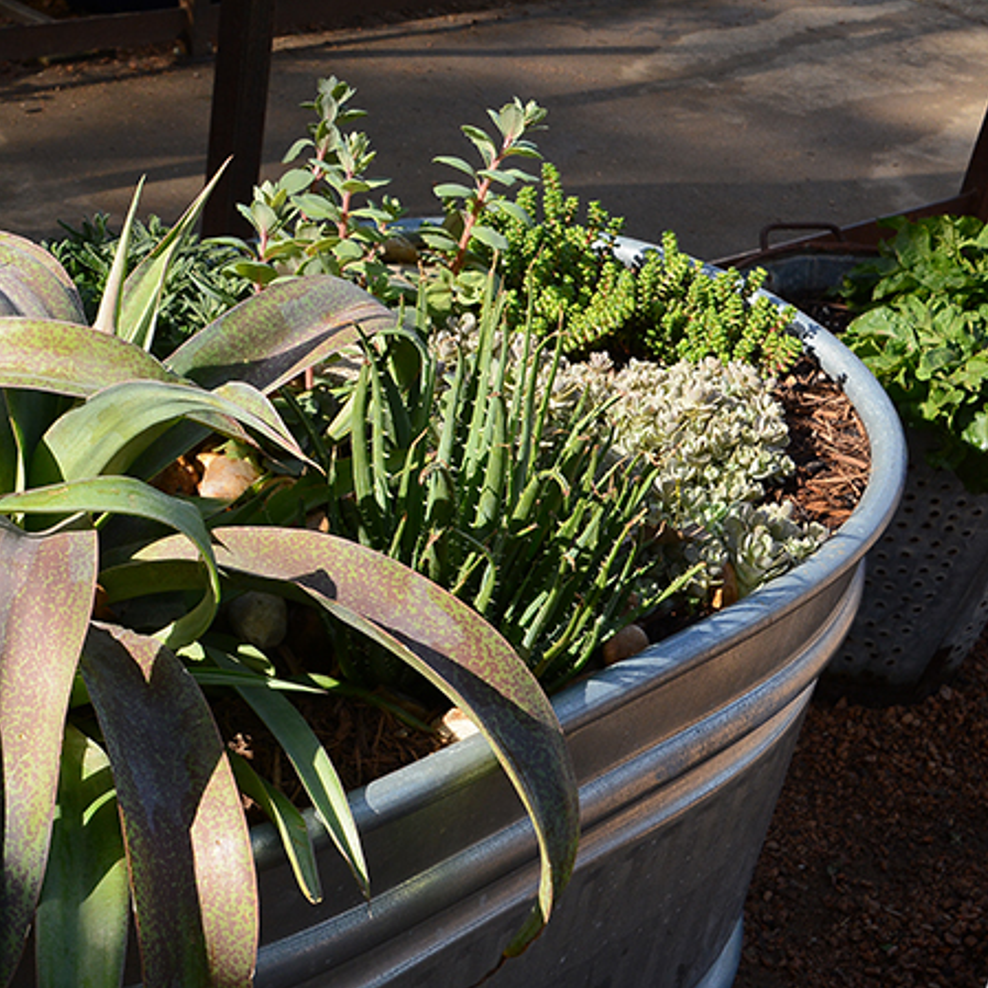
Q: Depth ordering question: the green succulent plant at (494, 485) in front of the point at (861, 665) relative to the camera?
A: yep
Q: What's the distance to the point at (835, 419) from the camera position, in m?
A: 2.026m
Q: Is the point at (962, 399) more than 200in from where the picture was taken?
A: nope
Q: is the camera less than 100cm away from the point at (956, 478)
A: nope
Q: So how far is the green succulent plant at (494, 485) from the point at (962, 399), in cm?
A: 69.6cm
